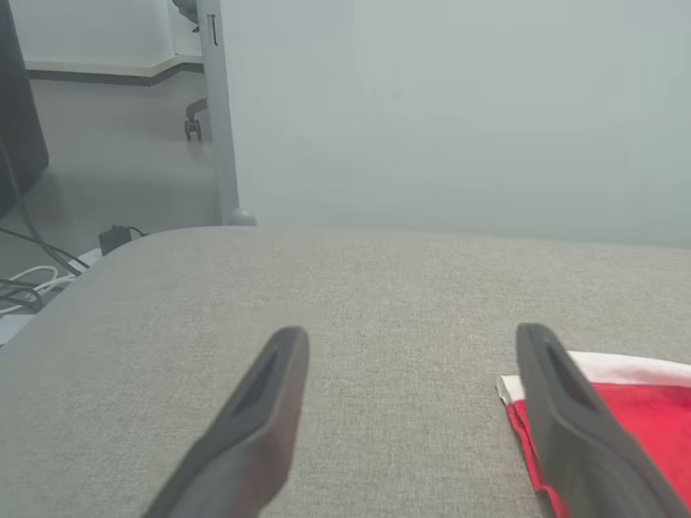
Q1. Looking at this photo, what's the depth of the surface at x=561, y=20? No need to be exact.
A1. ~61 cm

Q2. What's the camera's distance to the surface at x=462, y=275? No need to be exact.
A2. ~41 cm

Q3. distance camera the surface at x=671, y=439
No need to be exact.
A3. ~23 cm

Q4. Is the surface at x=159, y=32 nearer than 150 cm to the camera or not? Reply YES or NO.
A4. NO

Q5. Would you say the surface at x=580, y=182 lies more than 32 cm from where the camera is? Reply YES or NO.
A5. YES

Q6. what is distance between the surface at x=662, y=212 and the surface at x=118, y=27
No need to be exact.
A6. ~258 cm

